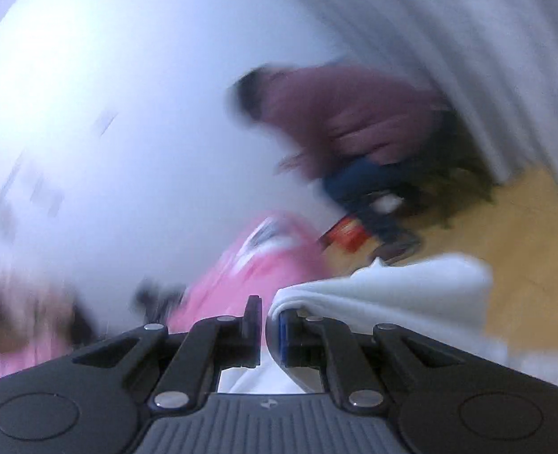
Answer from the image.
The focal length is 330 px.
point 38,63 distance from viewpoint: 138.5cm
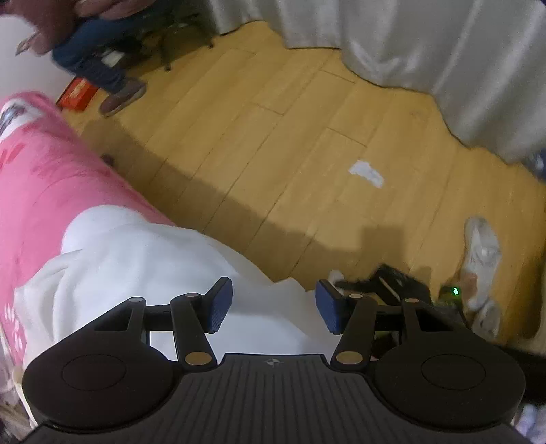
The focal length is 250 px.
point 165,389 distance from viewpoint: 4.8cm
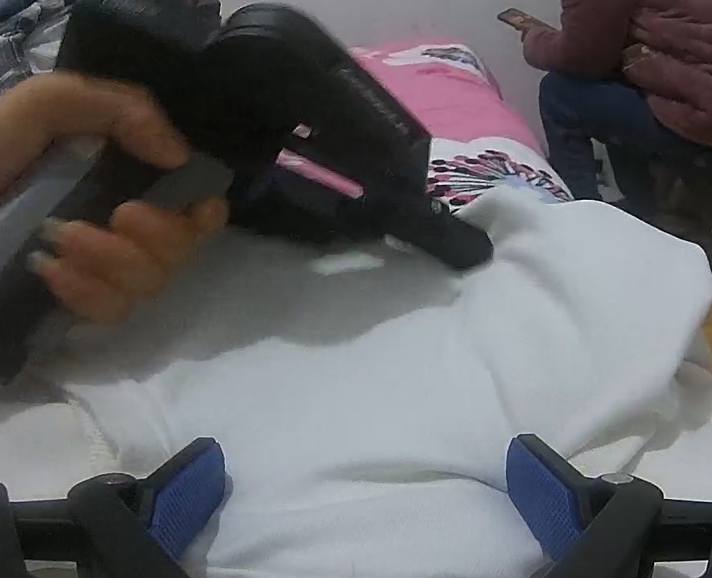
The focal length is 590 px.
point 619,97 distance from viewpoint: 104.5cm
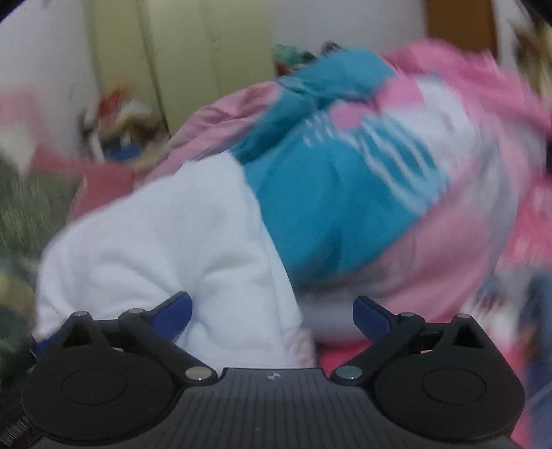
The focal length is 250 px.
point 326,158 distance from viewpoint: 23.4cm
